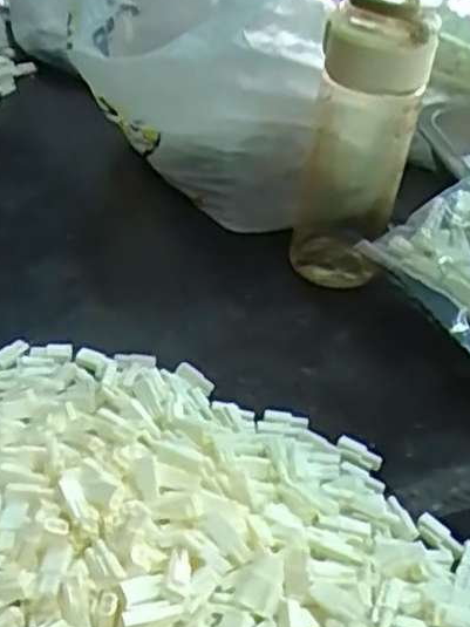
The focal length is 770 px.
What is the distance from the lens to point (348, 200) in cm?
60.2

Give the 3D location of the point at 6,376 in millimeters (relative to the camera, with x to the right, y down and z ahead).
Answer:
(-134, 37, 445)

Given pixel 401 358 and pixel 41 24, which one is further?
pixel 41 24

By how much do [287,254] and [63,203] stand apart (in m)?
0.21

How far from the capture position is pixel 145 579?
1.085 feet

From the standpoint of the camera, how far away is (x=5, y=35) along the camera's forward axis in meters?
0.97

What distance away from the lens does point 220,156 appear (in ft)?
2.05

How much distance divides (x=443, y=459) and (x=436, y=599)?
107mm

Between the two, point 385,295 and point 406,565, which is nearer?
point 406,565

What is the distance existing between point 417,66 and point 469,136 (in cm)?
20.3

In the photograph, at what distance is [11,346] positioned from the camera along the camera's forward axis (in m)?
0.47

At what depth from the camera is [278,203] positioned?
62.0 cm

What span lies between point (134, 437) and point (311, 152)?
0.27m

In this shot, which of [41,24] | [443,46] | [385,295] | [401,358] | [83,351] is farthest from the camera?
[41,24]

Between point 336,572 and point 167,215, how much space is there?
0.40 metres

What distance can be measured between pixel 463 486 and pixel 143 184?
1.387ft

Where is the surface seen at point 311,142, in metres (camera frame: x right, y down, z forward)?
(0.055, -0.124, 0.561)

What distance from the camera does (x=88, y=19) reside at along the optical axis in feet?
2.04

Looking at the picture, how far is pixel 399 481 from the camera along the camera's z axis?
0.43m

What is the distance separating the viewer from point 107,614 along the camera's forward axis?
1.057ft

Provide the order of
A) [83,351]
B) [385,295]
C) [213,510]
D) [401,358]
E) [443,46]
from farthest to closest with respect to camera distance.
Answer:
[443,46] > [385,295] > [401,358] > [83,351] > [213,510]

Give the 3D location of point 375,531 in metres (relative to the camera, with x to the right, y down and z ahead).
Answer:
(0.068, 0.106, 0.381)

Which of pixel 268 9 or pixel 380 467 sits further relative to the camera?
pixel 268 9
